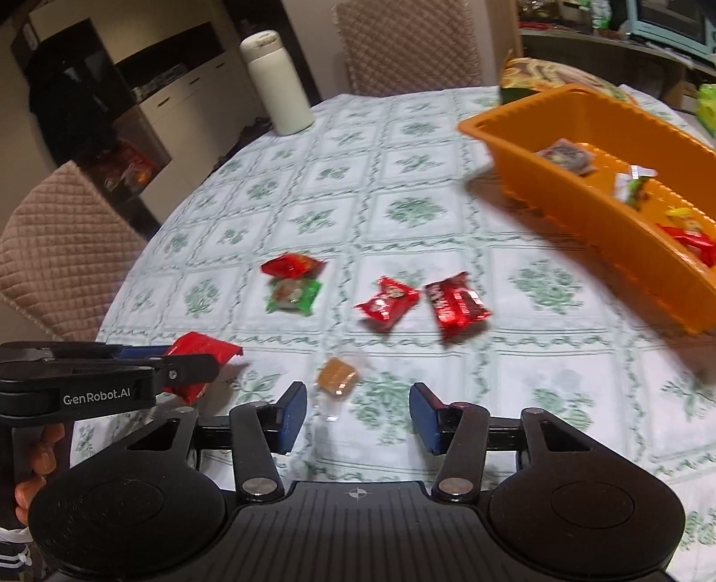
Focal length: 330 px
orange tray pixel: 560,179
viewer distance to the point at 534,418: 7.9 centimeters
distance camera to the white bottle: 42.5 centimeters
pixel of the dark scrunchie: Dark scrunchie not found
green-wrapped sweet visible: Yes
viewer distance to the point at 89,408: 10.3 centimeters
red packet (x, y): 289,265
